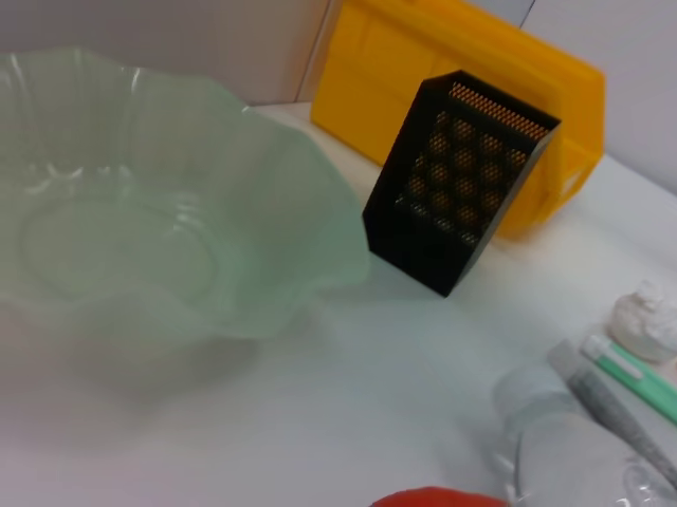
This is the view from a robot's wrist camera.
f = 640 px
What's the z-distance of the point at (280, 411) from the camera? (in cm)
27.2 cm.
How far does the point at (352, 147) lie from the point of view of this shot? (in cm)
52.7 cm.
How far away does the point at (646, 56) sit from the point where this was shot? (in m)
0.756 m.
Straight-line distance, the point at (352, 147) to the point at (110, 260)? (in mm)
268 mm.
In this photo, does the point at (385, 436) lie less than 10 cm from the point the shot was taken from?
No.
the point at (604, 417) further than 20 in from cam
No.
